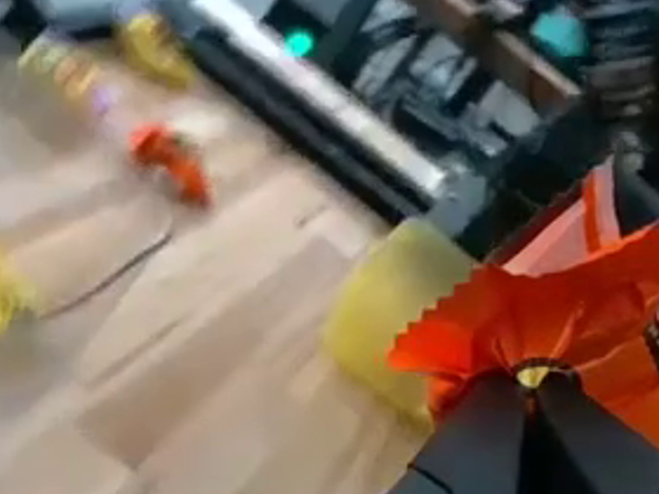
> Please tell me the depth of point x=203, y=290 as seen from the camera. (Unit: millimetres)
About 510 millimetres.
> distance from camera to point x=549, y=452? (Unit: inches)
Roughly 3.2 inches.
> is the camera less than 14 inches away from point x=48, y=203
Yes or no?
No.
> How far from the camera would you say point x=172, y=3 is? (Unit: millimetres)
I'd say 772 millimetres.
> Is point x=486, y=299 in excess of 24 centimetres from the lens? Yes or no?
No.
